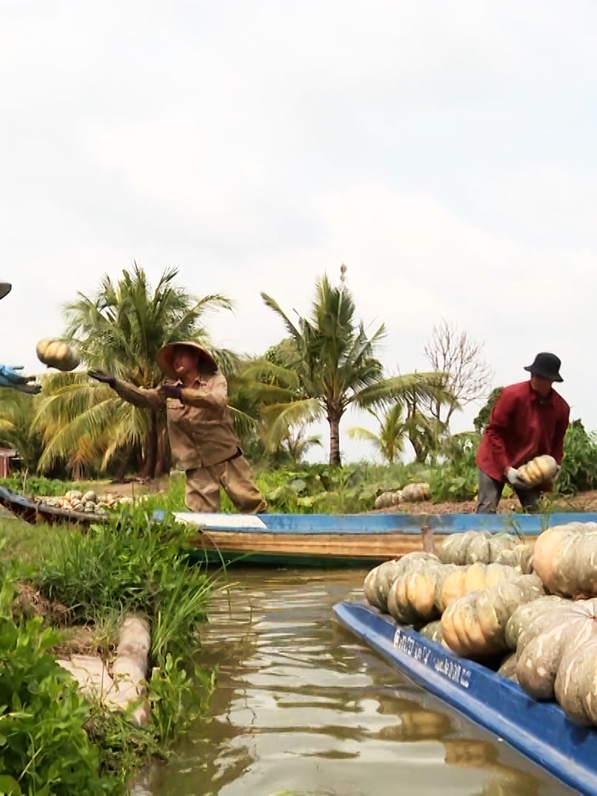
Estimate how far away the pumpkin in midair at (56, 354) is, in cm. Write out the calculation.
Edge pixels: (36, 347), (80, 360)
Physical size ≈ 37.5 cm
Size in pixels = sqrt((80 - 36)^2 + (360 - 347)^2) = 46 px
Focal length ≈ 1080 px
Depth = focal length * physical size / size in pixels = 1080 * 37.5 / 46 = 880.4 cm
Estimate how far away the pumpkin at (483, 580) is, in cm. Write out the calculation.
Edge pixels: (435, 605), (515, 567)
Physical size ≈ 42.6 cm
Size in pixels = sqrt((515 - 435)^2 + (605 - 567)^2) = 89 px
Depth = focal length * physical size / size in pixels = 1080 * 42.6 / 89 = 516.9 cm
